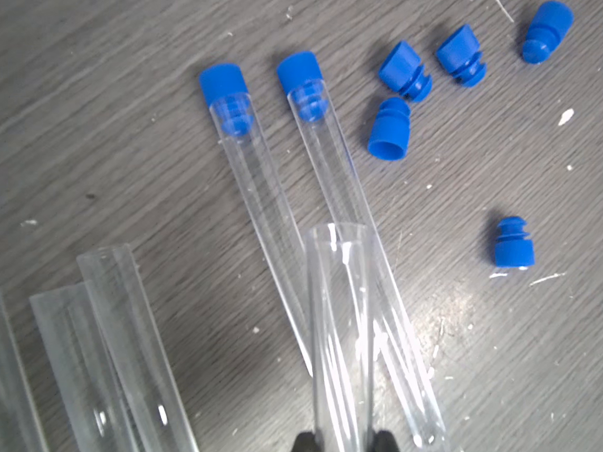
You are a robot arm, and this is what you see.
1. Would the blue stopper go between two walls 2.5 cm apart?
Yes.
